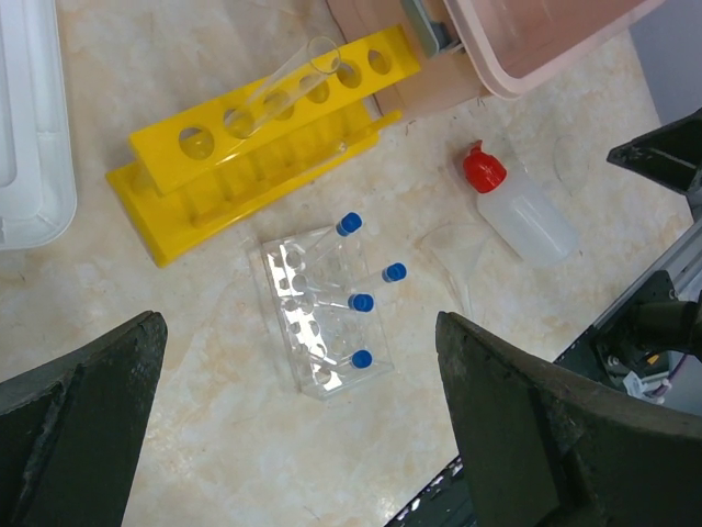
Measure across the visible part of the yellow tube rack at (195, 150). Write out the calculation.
True span ~ 24.5 cm
Edge pixels: (127, 211), (410, 49)
Span in pixels = sqrt((410 - 127)**2 + (211 - 49)**2) = 326 px
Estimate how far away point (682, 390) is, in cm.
66.2
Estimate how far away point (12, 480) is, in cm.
7.1
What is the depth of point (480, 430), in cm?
11.2
